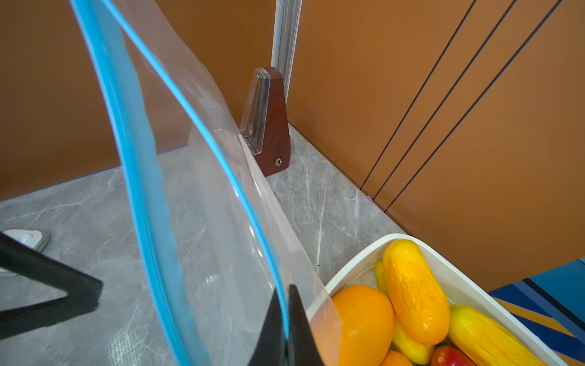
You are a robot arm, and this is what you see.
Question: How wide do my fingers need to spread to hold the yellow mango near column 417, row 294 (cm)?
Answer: 6.1 centimeters.

